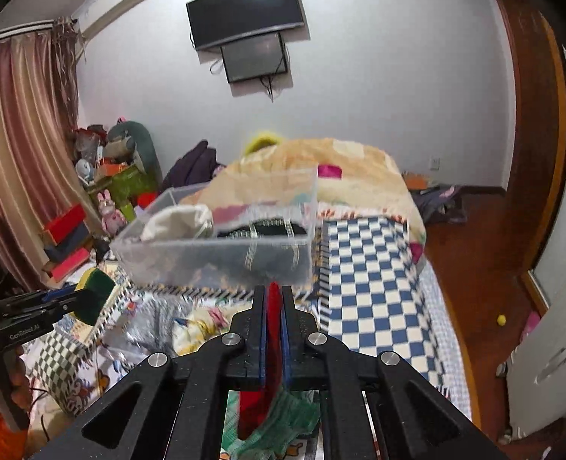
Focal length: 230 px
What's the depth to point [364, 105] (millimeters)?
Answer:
1338
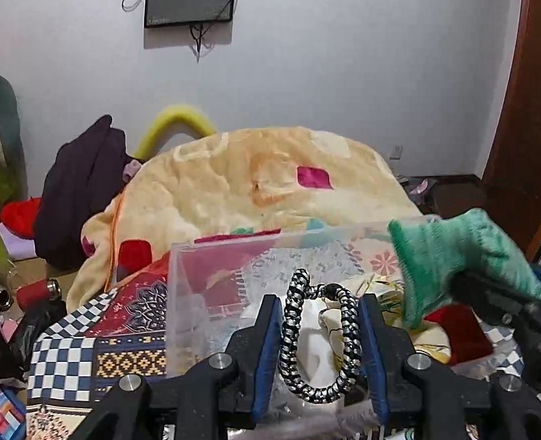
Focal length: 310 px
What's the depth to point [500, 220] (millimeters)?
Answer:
1784
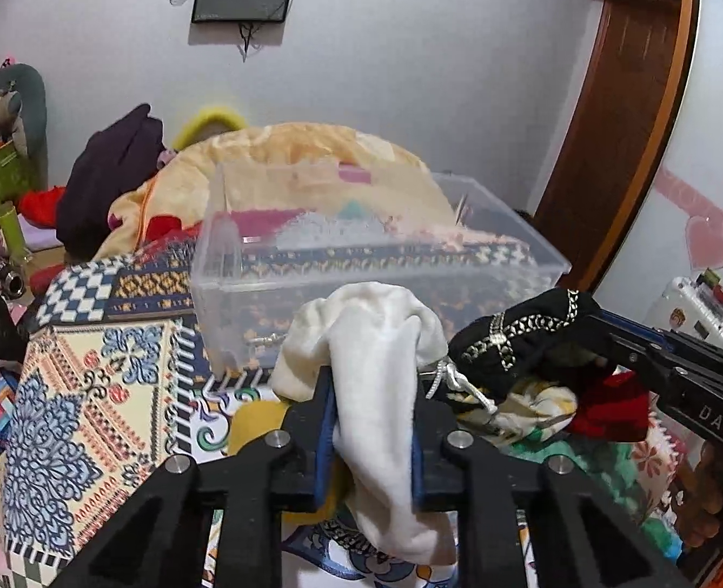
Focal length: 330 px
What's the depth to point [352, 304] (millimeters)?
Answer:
127
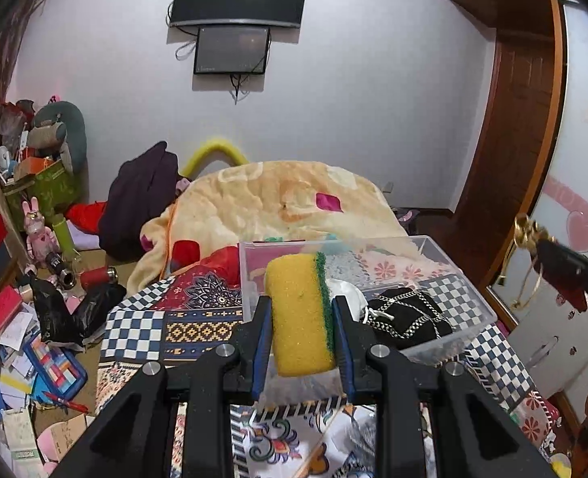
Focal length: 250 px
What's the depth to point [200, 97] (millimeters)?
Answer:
1188
